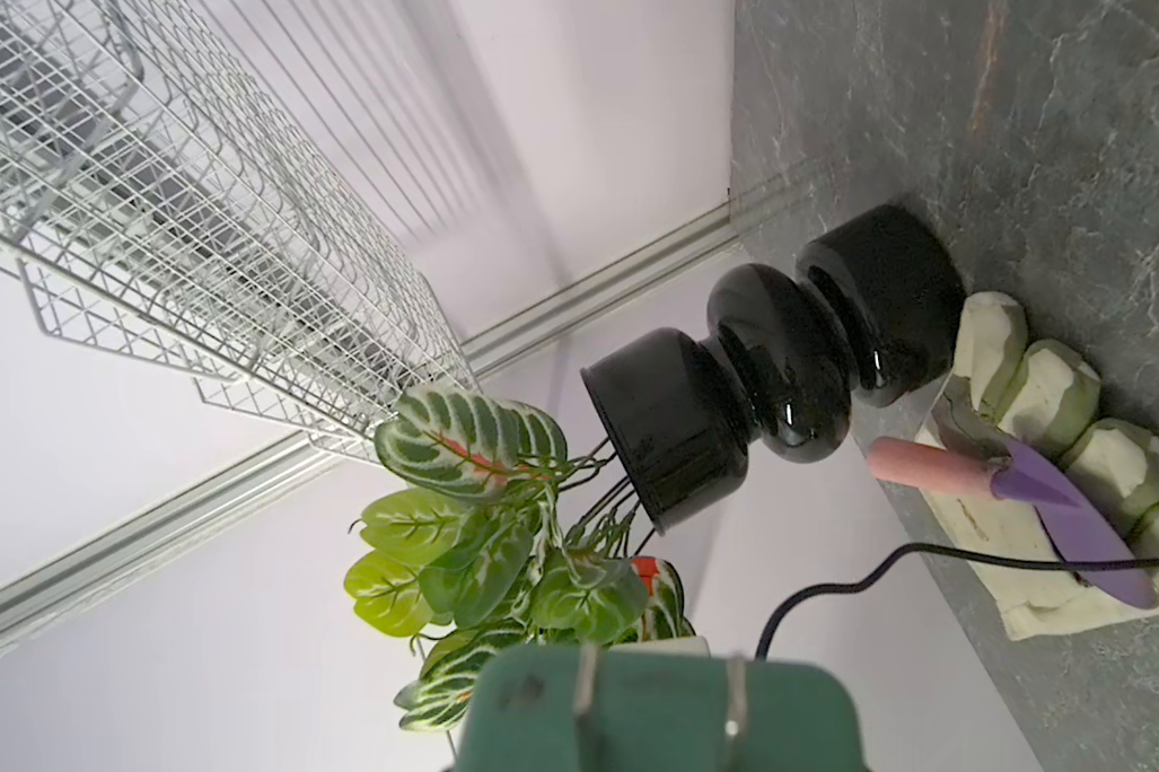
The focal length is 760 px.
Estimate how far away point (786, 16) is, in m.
0.416
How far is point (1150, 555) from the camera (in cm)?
28.9
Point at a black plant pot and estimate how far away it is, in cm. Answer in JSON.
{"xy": [828, 336], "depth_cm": 37.0}
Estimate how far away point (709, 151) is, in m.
0.680
